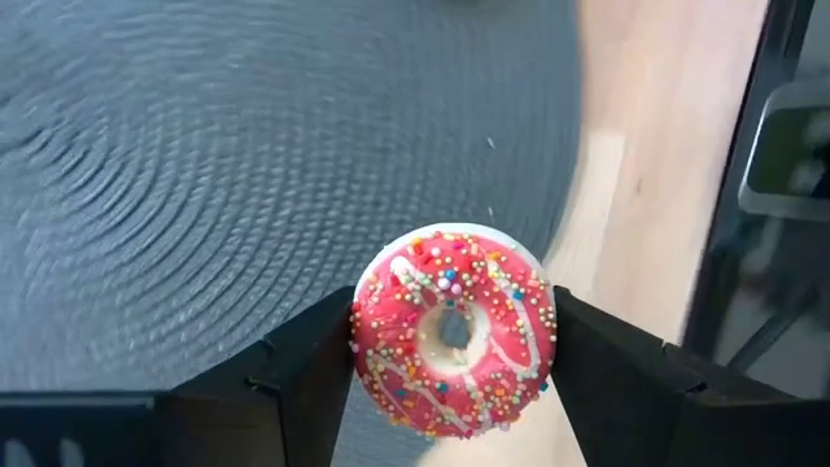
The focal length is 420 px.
- In image coordinates, is the big dark grey disc located right or left of the red donut?
- left
- Would you say the big dark grey disc is closer to the viewer than the red donut, or farther from the viewer?
- farther
- Please say whether the red donut is narrow enough for gripper fingers that open to 100 millimetres.
- yep
- Starting from the red donut, which way in the image do you go to reach the big dark grey disc: up or down?
- up
